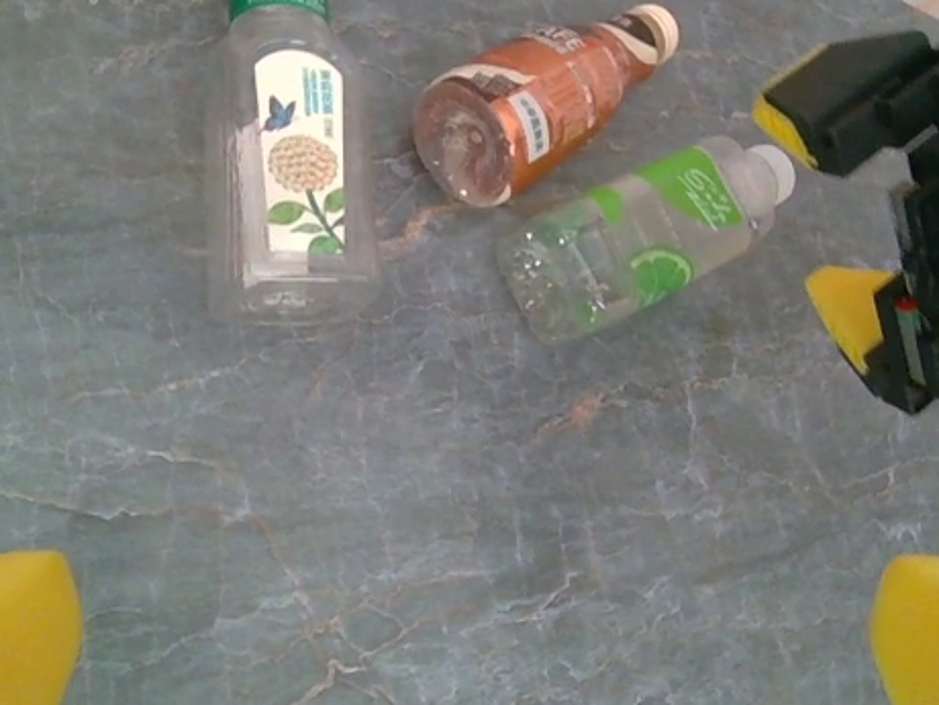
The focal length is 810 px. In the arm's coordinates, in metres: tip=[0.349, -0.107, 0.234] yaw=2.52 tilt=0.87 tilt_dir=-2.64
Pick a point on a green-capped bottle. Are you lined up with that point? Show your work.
Green-capped bottle: at (290, 189)
Going straight down, the gripper lands at: (198, 569)
Error right in the picture ≈ 0.011 m
Error up in the picture ≈ 0.124 m
Picture right, in the arm's axes = (cos(yaw), sin(yaw)) = (cos(2.52), sin(2.52)) = (-0.813, 0.582)
Picture up, in the arm's axes = (-sin(yaw), cos(yaw)) = (-0.582, -0.813)
Move = error right * picture right + error up * picture up = 0.011 * (-0.813, 0.582) + 0.124 * (-0.582, -0.813) = (-0.081, -0.094) m
Goal = tip + move = (0.349, -0.107) + (-0.081, -0.094) = (0.268, -0.201) m
Distance to move = sqrt((-0.081)^2 + (-0.094)^2) = 0.124 m
Lined up (within 0.02 m)? 0.124 >= 0.02, so no
